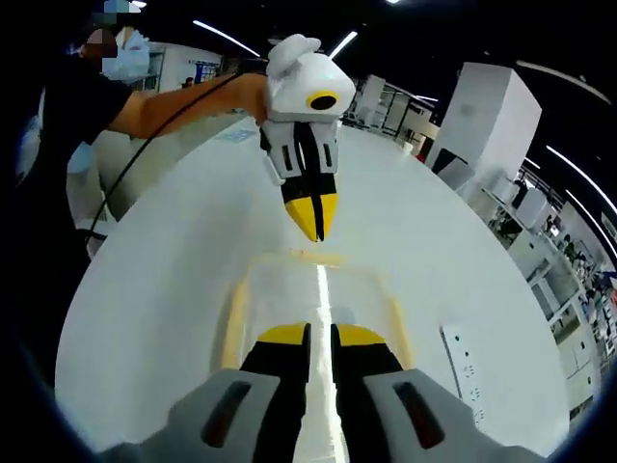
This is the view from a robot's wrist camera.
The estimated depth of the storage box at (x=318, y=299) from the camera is 25.3 cm.
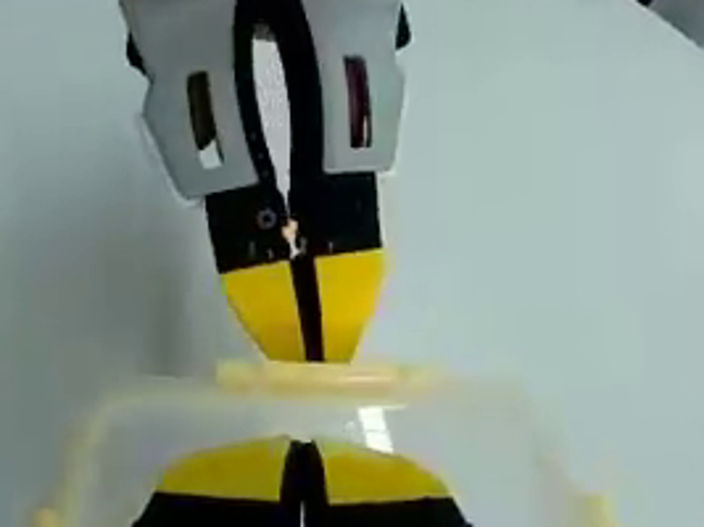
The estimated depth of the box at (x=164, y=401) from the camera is 22.2 cm.
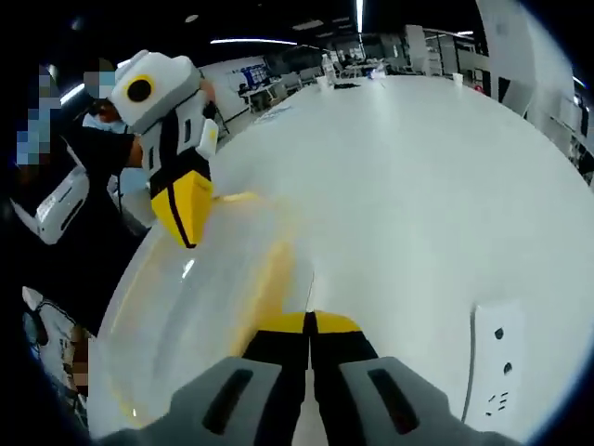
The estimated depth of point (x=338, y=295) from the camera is 16.0 cm.
